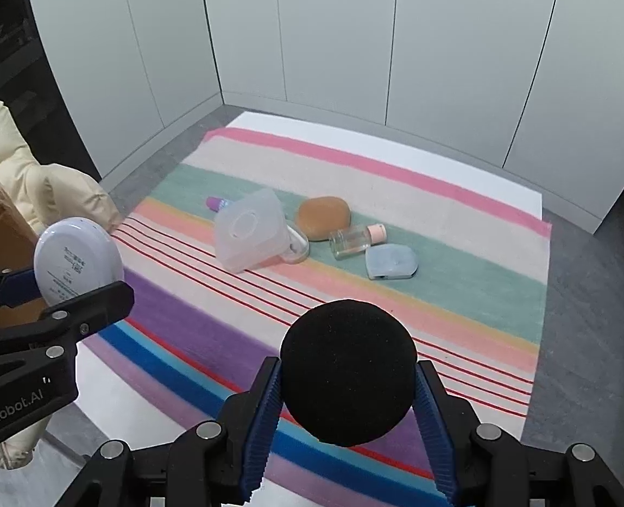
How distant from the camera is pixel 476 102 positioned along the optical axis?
919 mm

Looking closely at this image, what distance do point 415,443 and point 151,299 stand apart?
0.31 meters

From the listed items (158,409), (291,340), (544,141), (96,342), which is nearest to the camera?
(291,340)

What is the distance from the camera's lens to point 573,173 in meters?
0.85

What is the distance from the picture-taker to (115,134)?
1156 mm

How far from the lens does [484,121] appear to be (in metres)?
0.95

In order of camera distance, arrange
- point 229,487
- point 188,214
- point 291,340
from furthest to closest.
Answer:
1. point 188,214
2. point 291,340
3. point 229,487

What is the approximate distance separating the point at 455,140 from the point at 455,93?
0.19m

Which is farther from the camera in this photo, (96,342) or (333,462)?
(96,342)

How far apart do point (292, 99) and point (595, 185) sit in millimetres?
1240

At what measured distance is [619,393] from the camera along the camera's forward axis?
57.7cm

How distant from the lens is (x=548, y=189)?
3.141 feet

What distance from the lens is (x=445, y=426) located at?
0.07 m

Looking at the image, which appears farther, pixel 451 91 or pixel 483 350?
pixel 451 91

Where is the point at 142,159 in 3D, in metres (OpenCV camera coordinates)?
(-0.770, -0.434, 1.337)

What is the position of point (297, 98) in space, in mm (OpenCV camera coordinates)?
(-75, -673, 1343)

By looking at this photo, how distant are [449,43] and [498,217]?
76.8cm

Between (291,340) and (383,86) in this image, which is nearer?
(291,340)

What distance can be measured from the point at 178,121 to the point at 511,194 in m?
1.47

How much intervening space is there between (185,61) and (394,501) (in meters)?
1.65

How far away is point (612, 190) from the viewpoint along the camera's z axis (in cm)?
77.2

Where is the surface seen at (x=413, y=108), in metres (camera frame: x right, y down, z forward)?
(0.348, -0.528, 1.083)

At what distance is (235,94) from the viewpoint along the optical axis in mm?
1513
